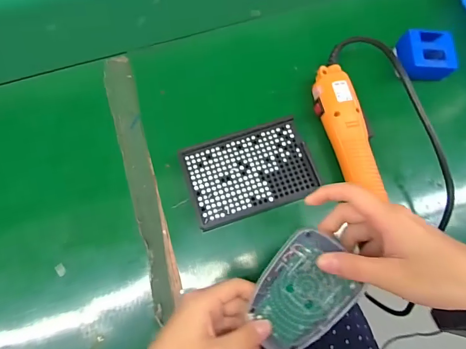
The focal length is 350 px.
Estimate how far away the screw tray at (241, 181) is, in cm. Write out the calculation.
Edge pixels: (189, 191), (308, 151)
Physical span ≈ 14.0 cm
Span in the image = √((308 − 189)² + (191 − 151)²) = 126 px
Distance from the camera = focal length × physical span ÷ span in the image = 350 × 14.0 ÷ 126 = 38.9 cm
